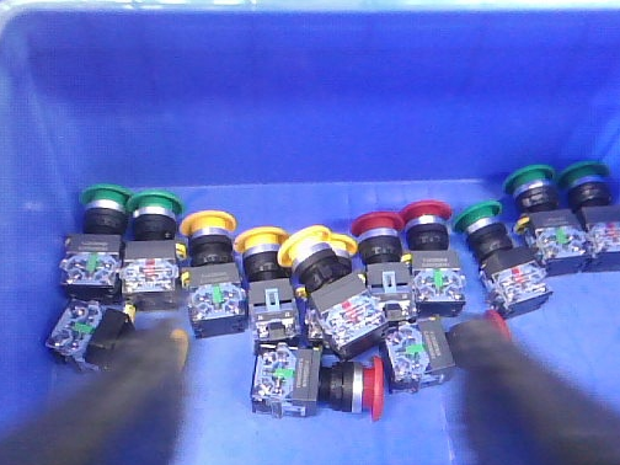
[request] hey which is further back, the point at (522, 70) or the point at (10, 272)
Return JSON.
[reply] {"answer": "point at (522, 70)"}
[request] Distance, the point at (539, 230) to the point at (10, 272)? Use cm. Return JSON.
[reply] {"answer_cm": 33.2}
[request] What depth would a depth sensor at the camera report for the point at (502, 368)? Use cm. Return JSON.
[reply] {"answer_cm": 9.6}
[request] How far does the point at (539, 230) lie from the point of view of this shot? Use cm. Return JSON.
[reply] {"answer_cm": 42.0}
[request] Distance of the point at (85, 306) from the lens? Use cm. Return JSON.
[reply] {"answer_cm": 37.0}
